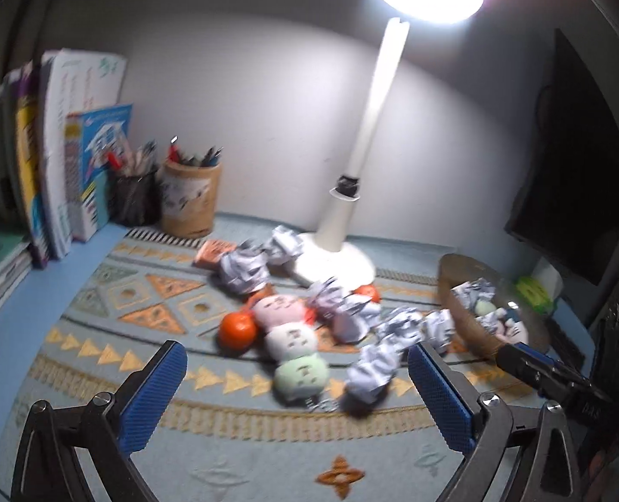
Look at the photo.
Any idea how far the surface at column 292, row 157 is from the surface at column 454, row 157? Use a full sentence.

distance from the surface at column 292, row 157 to the surface at column 454, row 157 is roughly 329 millimeters

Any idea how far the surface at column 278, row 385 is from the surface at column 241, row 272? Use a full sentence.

distance from the surface at column 278, row 385 to the surface at column 241, row 272 is roughly 145 millimeters

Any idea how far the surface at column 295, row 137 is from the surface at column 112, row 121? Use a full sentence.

distance from the surface at column 295, row 137 to the surface at column 112, row 121 is roughly 313 millimeters

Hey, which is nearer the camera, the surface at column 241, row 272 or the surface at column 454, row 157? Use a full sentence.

Of the surface at column 241, row 272 and the surface at column 454, row 157, the camera is closer to the surface at column 241, row 272.

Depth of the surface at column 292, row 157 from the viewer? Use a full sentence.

The distance from the camera to the surface at column 292, row 157 is 442 millimeters.

